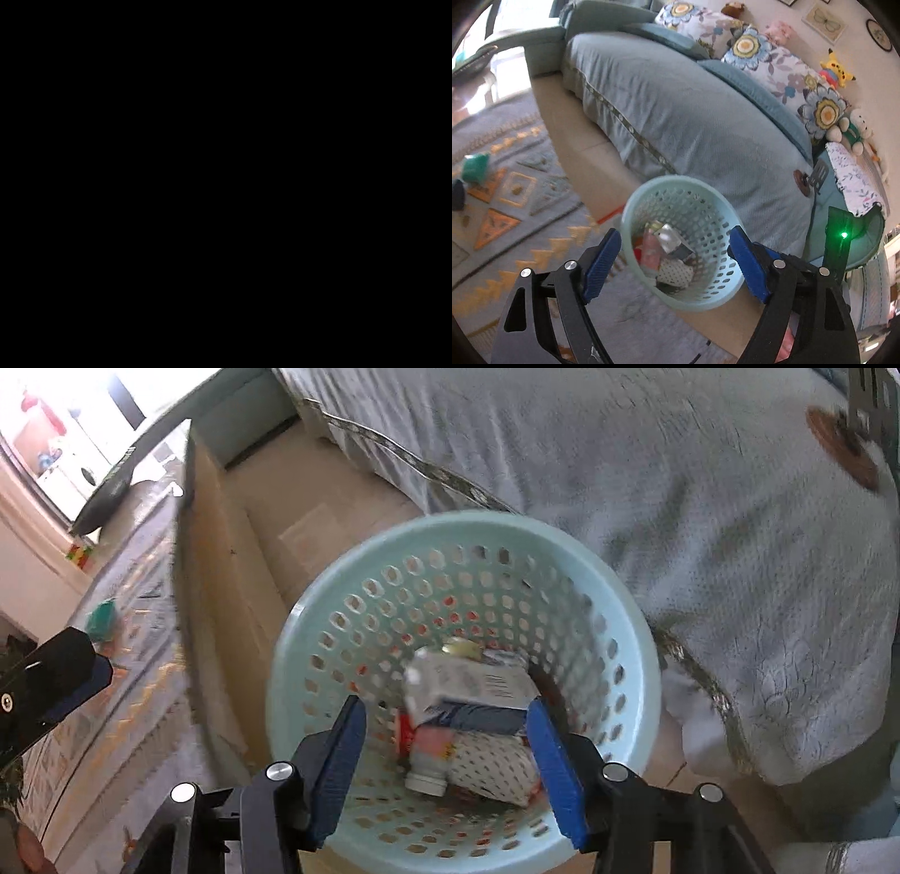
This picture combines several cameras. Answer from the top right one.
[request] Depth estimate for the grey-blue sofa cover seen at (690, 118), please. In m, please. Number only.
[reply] 0.43
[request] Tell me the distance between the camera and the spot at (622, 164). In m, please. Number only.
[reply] 0.71
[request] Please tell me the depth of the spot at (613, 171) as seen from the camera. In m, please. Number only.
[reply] 0.68
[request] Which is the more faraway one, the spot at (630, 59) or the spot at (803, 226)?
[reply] spot at (630, 59)
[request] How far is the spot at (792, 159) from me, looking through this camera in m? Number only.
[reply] 0.49
